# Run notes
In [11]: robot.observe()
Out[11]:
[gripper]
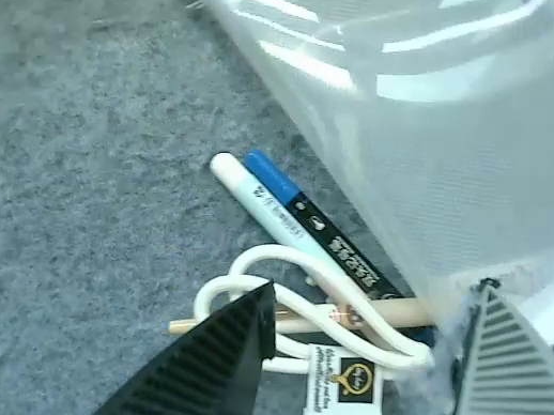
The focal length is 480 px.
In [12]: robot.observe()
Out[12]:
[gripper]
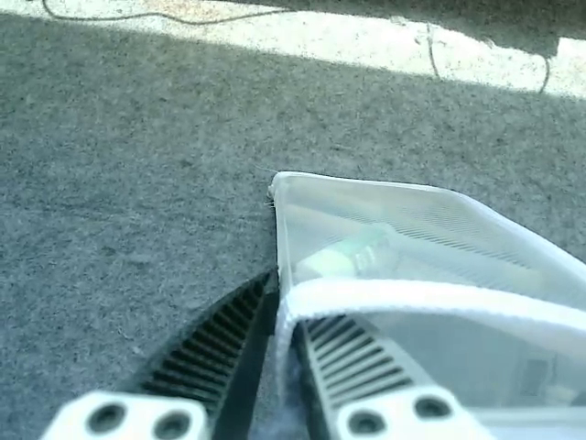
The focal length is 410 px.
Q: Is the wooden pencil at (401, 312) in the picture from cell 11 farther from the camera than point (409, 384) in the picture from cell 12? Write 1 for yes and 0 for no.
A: 1
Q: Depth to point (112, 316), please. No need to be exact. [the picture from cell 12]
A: 259 mm
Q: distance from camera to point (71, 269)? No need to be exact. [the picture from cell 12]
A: 264 mm
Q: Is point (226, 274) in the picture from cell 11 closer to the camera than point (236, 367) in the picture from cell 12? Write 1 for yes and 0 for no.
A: 0
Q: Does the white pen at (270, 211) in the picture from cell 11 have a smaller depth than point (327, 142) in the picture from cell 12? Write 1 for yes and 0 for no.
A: 1
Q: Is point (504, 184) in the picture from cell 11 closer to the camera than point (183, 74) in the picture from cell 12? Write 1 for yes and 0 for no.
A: 1
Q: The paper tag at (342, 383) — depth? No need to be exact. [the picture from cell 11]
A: 181 mm
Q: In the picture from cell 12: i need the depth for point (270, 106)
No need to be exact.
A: 308 mm
